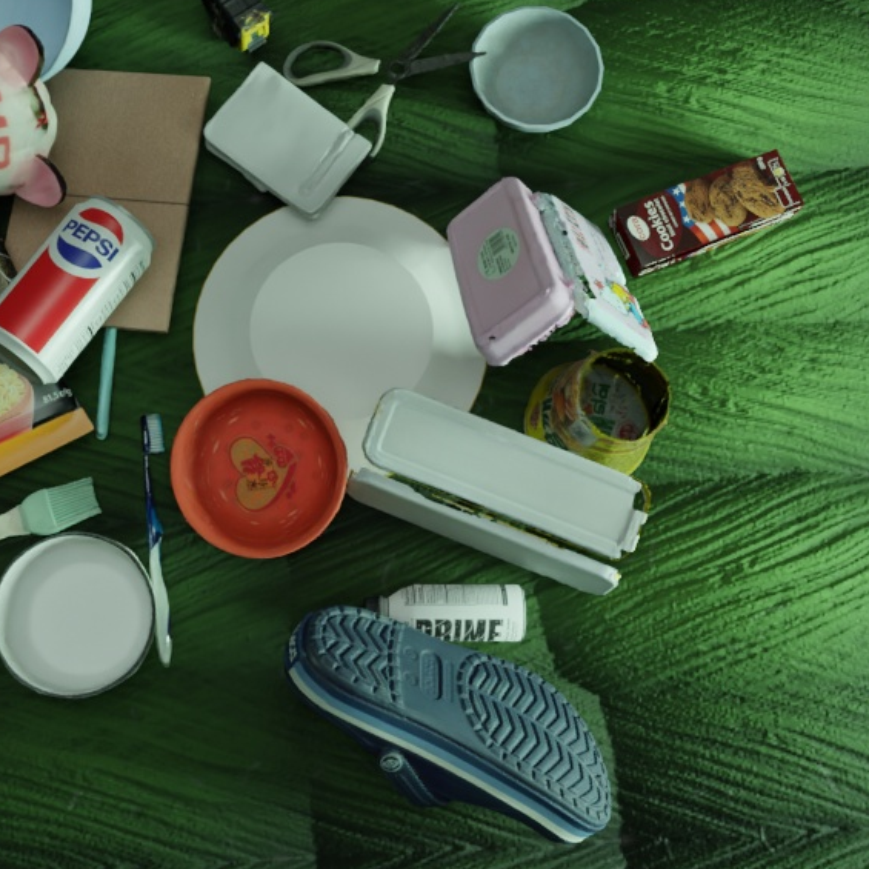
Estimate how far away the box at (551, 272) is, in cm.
103.5
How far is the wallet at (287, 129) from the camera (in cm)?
111.1
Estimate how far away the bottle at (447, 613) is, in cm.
102.6
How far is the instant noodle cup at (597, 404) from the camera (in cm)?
103.2
